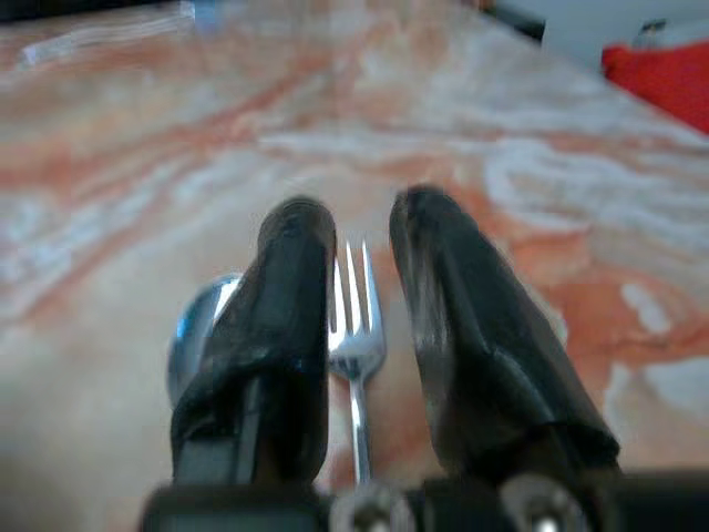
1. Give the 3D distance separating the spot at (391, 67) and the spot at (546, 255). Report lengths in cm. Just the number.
25.3
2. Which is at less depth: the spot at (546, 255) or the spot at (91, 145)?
spot at (546, 255)
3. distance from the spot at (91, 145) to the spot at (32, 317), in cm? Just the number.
16.4
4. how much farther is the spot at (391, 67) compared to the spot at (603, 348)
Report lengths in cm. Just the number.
22.6
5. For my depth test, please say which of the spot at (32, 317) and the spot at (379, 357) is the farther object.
spot at (32, 317)
